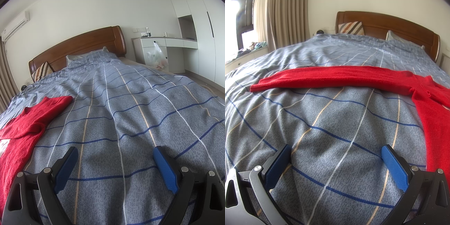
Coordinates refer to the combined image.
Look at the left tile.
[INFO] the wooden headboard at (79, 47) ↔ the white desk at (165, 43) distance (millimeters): 1362
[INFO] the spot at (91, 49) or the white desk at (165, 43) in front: white desk at (165, 43)
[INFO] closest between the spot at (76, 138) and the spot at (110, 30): spot at (76, 138)
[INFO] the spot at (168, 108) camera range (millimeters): 142
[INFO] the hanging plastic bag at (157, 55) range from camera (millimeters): 1297
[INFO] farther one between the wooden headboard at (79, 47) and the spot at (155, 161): wooden headboard at (79, 47)
